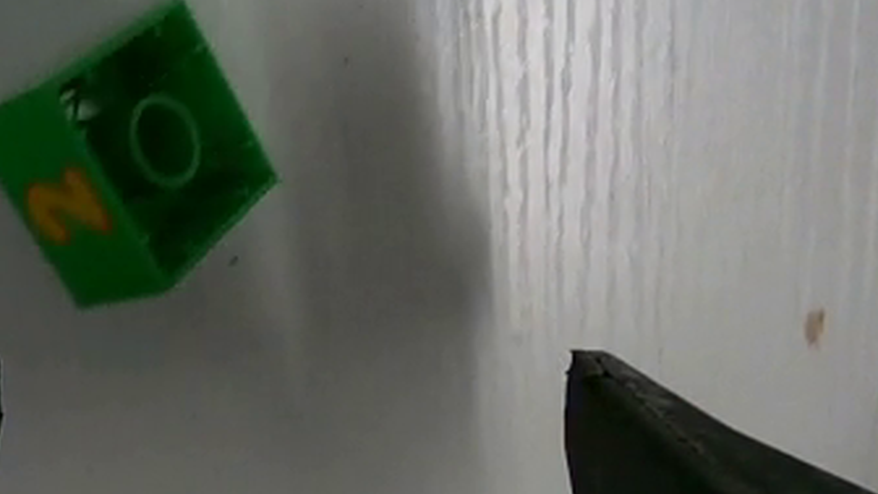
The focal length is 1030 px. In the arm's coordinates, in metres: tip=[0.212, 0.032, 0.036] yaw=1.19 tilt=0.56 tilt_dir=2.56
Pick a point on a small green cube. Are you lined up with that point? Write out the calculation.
Small green cube: at (126, 184)
Spot straight below the gripper: (261, 297)
Error right in the picture ≈ -0.020 m
Error up in the picture ≈ 0.028 m
Picture right, in the arm's axes = (cos(yaw), sin(yaw)) = (cos(1.19), sin(1.19)) = (0.372, 0.928)
Picture up, in the arm's axes = (-sin(yaw), cos(yaw)) = (-0.928, 0.372)
Move = error right · picture right + error up · picture up = -0.020 · (0.372, 0.928) + 0.028 · (-0.928, 0.372) = (-0.033, -0.008) m
Target = tip + move = (0.212, 0.032) + (-0.033, -0.008) = (0.179, 0.024) m
Distance to move = √((-0.033)² + (-0.008)²) = 0.034 m
Lined up (within 0.02 m)? 0.034 ≥ 0.02, so no
